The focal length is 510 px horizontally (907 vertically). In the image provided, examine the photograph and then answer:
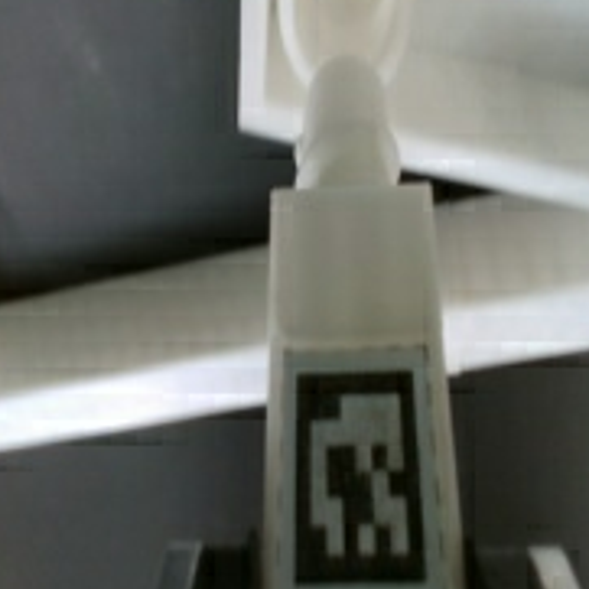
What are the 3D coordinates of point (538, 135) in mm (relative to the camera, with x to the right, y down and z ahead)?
(73, -27, 151)

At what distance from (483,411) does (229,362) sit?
0.438 ft

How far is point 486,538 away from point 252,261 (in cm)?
19.3

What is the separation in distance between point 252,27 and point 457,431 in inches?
7.01

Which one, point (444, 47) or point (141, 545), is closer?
point (444, 47)

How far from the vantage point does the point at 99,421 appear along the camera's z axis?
0.212 meters

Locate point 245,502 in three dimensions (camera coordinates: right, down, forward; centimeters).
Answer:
(-2.9, 6.9, 30.4)

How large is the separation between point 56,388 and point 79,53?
0.248 ft

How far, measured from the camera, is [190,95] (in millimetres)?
179

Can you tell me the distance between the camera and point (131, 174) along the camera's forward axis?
196mm

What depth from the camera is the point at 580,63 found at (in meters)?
0.158

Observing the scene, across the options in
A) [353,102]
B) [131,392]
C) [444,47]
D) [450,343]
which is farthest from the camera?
[131,392]

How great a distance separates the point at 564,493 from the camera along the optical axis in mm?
282

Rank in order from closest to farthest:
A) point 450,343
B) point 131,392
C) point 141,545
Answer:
point 450,343 < point 131,392 < point 141,545

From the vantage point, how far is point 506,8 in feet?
0.501

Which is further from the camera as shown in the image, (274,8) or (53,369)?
(53,369)

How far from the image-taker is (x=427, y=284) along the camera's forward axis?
8.1cm

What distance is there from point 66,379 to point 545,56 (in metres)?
0.184

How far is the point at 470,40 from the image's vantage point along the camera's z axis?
15.7 centimetres

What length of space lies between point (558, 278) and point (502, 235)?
2.0 centimetres

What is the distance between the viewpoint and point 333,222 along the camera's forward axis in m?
0.085

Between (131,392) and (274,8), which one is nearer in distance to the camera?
(274,8)

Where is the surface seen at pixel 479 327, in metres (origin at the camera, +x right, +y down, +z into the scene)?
(0.065, 0.006, 0.177)
